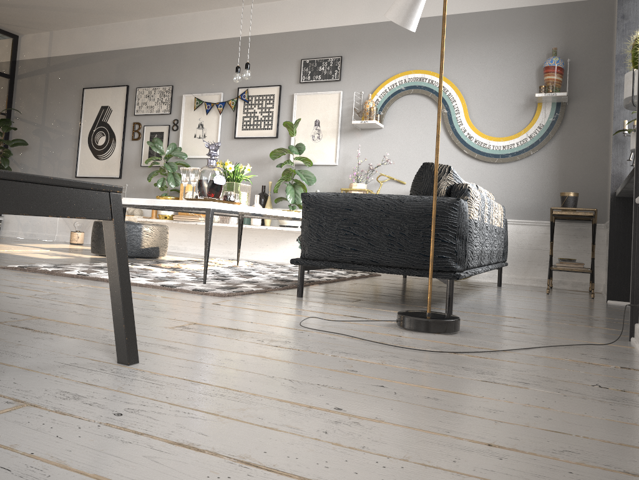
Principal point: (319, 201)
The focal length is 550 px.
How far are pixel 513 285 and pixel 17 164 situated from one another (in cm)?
703

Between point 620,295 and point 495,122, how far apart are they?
2.04 m

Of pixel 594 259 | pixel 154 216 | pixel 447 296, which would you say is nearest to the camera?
pixel 447 296

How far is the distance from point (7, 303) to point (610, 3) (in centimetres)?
520

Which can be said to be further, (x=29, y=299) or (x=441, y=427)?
(x=29, y=299)

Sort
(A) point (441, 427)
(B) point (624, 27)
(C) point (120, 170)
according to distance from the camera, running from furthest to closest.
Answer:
(C) point (120, 170) → (B) point (624, 27) → (A) point (441, 427)

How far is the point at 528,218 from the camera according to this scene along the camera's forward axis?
5.09 metres

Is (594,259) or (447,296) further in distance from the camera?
(594,259)

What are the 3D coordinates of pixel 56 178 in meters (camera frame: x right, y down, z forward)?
(-0.60, -0.05, 1.26)

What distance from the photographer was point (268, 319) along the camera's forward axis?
2267 millimetres

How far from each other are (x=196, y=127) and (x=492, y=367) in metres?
5.65

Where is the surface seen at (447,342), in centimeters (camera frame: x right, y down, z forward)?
(46, 51, 201)

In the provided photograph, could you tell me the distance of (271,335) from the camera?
1.92m

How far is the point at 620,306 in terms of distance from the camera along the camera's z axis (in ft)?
12.1

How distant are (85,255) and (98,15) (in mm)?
3657

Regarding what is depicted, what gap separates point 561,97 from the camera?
4854 millimetres

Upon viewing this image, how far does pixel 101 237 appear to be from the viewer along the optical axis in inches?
205

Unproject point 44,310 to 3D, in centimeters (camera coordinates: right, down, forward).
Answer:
(-105, 42, 212)

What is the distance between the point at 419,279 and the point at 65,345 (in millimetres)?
3706

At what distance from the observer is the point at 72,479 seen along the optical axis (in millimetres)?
784

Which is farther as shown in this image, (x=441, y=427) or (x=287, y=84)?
(x=287, y=84)

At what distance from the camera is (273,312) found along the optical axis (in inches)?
97.5

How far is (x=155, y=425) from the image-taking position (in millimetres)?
1005
